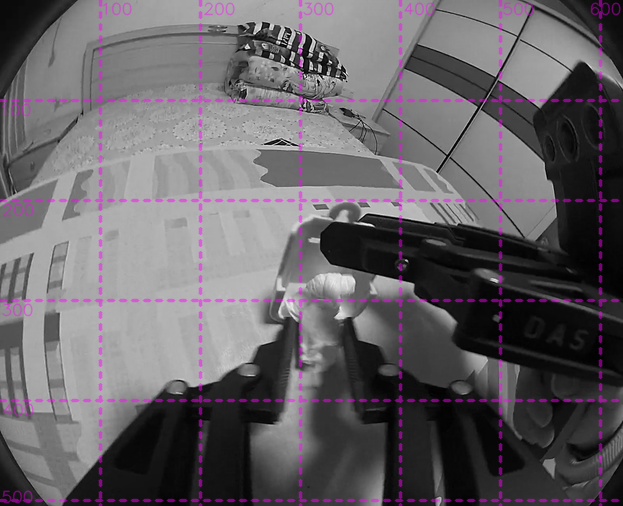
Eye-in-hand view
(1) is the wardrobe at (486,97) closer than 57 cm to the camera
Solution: No
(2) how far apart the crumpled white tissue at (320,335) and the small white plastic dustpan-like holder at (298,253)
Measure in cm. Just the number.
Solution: 4.2
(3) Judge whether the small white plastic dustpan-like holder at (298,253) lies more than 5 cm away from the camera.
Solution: Yes
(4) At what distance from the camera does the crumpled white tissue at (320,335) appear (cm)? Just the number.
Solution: 11.7
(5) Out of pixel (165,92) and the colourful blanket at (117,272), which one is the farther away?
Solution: pixel (165,92)
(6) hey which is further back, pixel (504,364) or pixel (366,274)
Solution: pixel (504,364)
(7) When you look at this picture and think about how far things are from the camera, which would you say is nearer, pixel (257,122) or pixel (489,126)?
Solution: pixel (257,122)
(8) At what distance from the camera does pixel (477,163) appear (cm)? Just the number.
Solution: 128.6
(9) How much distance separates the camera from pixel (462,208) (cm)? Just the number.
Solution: 34.1
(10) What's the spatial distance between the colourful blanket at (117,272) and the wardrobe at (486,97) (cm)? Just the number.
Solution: 200.5
